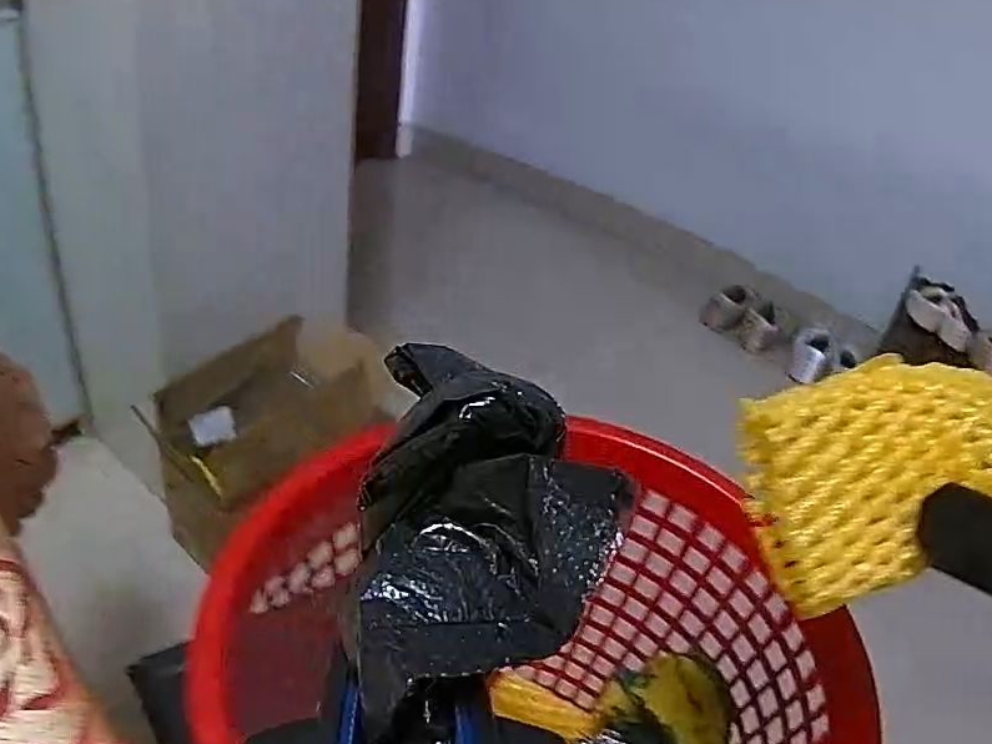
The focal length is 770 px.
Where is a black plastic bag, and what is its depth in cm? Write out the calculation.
Position in the image: (489, 539)
Edges: (360, 573), (580, 615)
Apparent span = √((580 − 360)² + (615 − 573)²) = 224 px
Physical span ≈ 3.1 cm
Depth = focal length × physical span ÷ apparent span = 770 × 3.1 ÷ 224 = 10.7 cm
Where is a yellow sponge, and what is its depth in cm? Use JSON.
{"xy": [849, 456], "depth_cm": 13.8}
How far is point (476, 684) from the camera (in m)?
0.101
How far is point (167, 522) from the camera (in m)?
1.130
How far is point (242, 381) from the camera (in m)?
1.027
